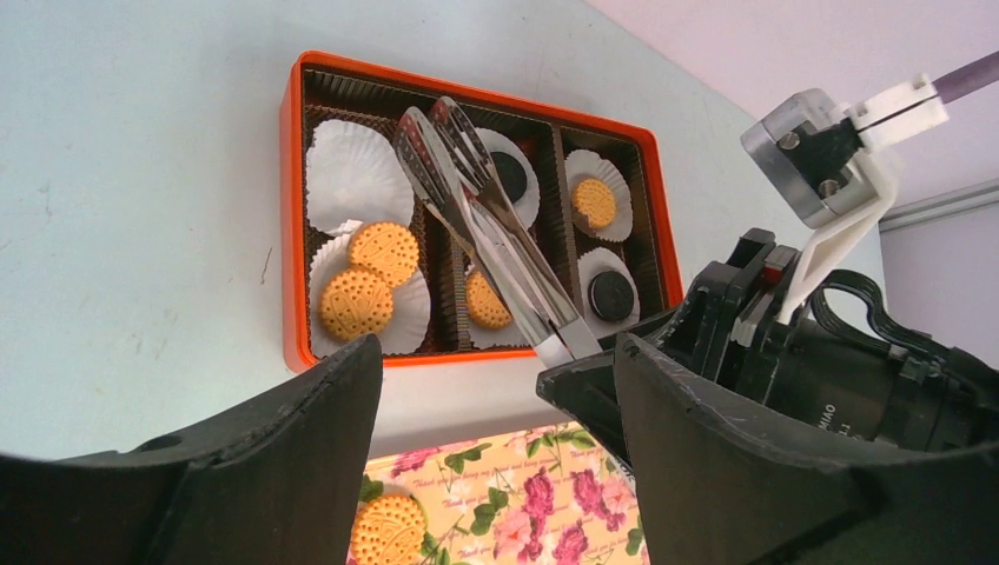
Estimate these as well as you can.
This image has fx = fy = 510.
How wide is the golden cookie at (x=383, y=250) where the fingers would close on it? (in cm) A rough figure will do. 5 centimeters wide.
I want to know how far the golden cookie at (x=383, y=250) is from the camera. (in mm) Looks like 354 millimeters.
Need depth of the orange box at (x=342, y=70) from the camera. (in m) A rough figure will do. The camera is 0.35 meters from the orange box at (x=342, y=70).
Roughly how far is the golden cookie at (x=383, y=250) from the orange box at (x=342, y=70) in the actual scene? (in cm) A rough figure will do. It's about 13 centimeters.
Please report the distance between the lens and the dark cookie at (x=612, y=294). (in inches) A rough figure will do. About 18 inches from the camera.
